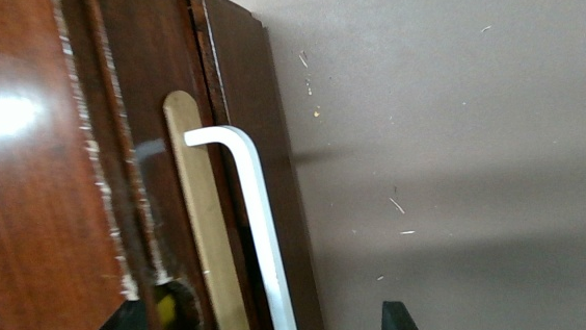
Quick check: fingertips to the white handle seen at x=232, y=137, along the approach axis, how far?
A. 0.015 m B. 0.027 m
B
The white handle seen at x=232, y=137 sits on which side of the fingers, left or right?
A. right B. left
B
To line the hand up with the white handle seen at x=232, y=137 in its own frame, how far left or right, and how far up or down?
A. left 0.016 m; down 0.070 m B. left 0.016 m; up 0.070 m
B
